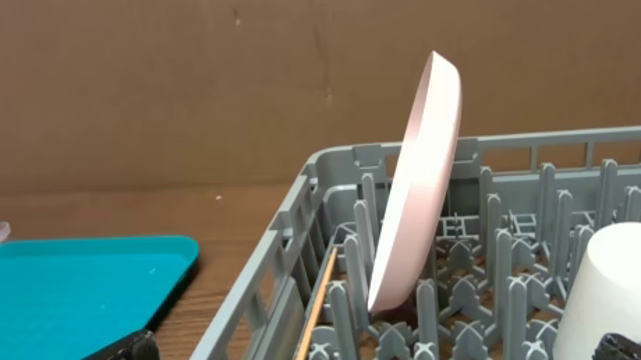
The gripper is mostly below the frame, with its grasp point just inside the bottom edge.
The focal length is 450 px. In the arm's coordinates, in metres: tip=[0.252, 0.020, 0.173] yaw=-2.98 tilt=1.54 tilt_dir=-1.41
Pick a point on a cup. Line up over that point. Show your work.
Cup: at (640, 296)
Spot straight below the gripper: below the picture
Error right in the picture ~ 0.116 m
Error up in the picture ~ 0.099 m
Picture right, in the arm's axes = (cos(yaw), sin(yaw)) = (cos(-2.98), sin(-2.98)) = (-0.987, -0.161)
Picture up, in the arm's axes = (-sin(yaw), cos(yaw)) = (0.161, -0.987)
Move = error right * picture right + error up * picture up = 0.116 * (-0.987, -0.161) + 0.099 * (0.161, -0.987) = (-0.099, -0.116) m
Target = tip + move = (0.252, 0.020) + (-0.099, -0.116) = (0.153, -0.096) m
Length of the move = sqrt((-0.099)**2 + (-0.116)**2) = 0.153 m
Lined up before the move (within 0.02 m)? 0.153 >= 0.02, so no
